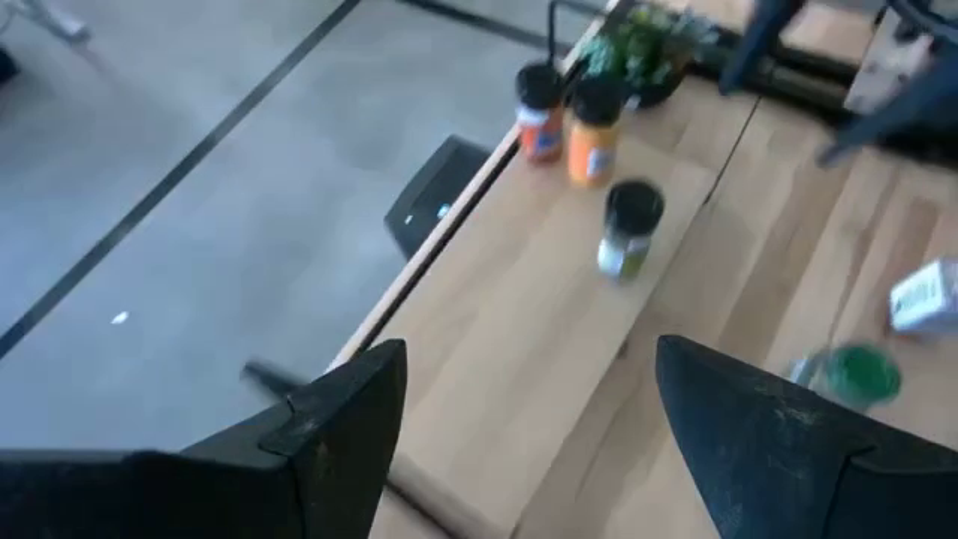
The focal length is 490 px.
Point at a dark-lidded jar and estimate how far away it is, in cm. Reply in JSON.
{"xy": [633, 201], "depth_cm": 37.1}
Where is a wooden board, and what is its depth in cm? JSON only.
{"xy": [806, 237], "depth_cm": 49.8}
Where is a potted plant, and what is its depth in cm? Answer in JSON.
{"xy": [647, 47], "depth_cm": 50.7}
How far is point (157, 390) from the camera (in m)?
1.39
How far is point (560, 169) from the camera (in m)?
0.52
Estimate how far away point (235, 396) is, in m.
1.35
